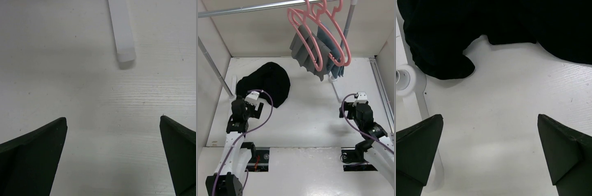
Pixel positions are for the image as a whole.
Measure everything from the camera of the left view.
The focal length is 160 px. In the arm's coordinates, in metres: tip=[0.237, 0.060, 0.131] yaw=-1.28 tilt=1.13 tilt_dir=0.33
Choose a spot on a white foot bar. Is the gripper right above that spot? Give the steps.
White foot bar: at (122, 36)
Going straight down, the gripper lands at: (121, 128)
Offset right in the image ≈ 0.005 m
Offset up in the image ≈ 0.149 m
Image right, in the arm's axes = (cos(yaw), sin(yaw)) = (cos(-1.28), sin(-1.28)) = (0.287, -0.958)
Image up, in the arm's axes = (-sin(yaw), cos(yaw)) = (0.958, 0.287)
Move = offset right × image right + offset up × image up = 0.005 × (0.287, -0.958) + 0.149 × (0.958, 0.287) = (0.144, 0.038) m
Goal = tip + move = (0.237, 0.060) + (0.144, 0.038) = (0.381, 0.098) m
Distance to move = √(0.144² + 0.038²) = 0.149 m
Lined up (within 0.02 m)? 0.149 ≥ 0.02, so no
